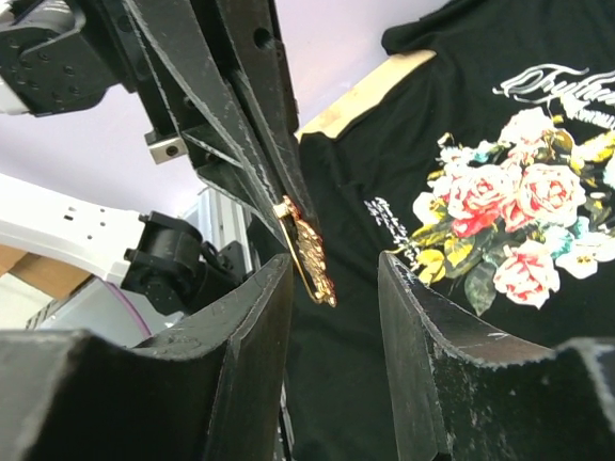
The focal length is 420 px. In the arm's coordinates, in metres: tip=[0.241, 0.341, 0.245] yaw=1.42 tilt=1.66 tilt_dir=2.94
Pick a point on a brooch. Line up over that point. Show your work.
Brooch: at (308, 252)
Going straight down, the gripper lands at: (333, 261)
Gap right in the image ≈ -0.008 m
Gap up in the image ≈ 0.006 m
Image right, in the arm's axes = (cos(yaw), sin(yaw)) = (cos(1.42), sin(1.42)) = (0.150, 0.989)
Image up, in the arm's axes = (-sin(yaw), cos(yaw)) = (-0.989, 0.150)
Move = gap right × image right + gap up × image up = -0.008 × (0.150, 0.989) + 0.006 × (-0.989, 0.150) = (-0.007, -0.007) m
Goal = tip + move = (0.241, 0.341) + (-0.007, -0.007) = (0.234, 0.334) m
Distance to move = √((-0.007)² + (-0.007)²) = 0.010 m
Lined up before moving (within 0.02 m)? 0.010 < 0.02, so yes
